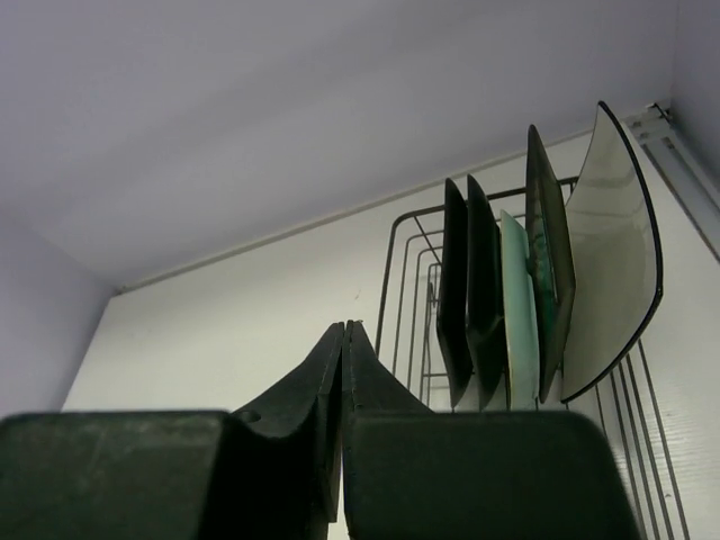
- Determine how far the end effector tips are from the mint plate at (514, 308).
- 25.1 centimeters from the fingertips.
